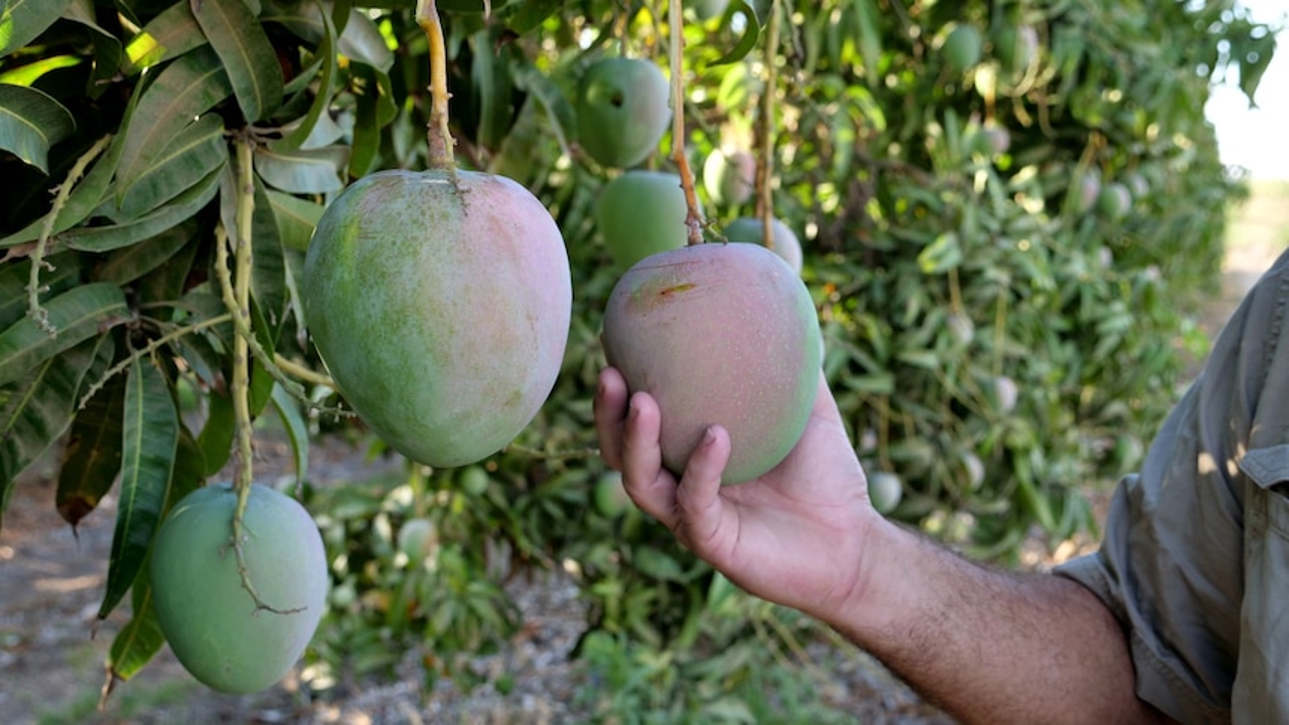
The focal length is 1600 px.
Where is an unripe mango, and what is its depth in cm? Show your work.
Location: (440, 308)
Edges: (404, 171), (479, 458)
Apparent size = sqrt((479 - 404)**2 + (458 - 171)**2) = 297 px
True size ~ 11.9 cm
Distance = focal length * true size / apparent size = 1600 * 11.9 / 297 = 64.1 cm
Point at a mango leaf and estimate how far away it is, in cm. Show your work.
Location: (141, 477)
Edges: (105, 618), (156, 366)
Apparent size = sqrt((156 - 105)**2 + (618 - 366)**2) = 257 px
True size ~ 13.2 cm
Distance = focal length * true size / apparent size = 1600 * 13.2 / 257 = 82.2 cm
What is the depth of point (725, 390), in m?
0.734
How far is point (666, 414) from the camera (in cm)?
74.6
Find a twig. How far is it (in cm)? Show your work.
Location: (50, 232)
Edges: (30, 316), (103, 136)
Apparent size = sqrt((103 - 30)**2 + (316 - 136)**2) = 194 px
True size ~ 8.4 cm
Distance = focal length * true size / apparent size = 1600 * 8.4 / 194 = 69.3 cm
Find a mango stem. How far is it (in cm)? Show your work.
Location: (245, 359)
Edges: (241, 139), (254, 610)
Apparent size = sqrt((254 - 241)**2 + (610 - 139)**2) = 471 px
True size ~ 23.1 cm
Distance = focal length * true size / apparent size = 1600 * 23.1 / 471 = 78.5 cm
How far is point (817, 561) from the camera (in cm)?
94.3
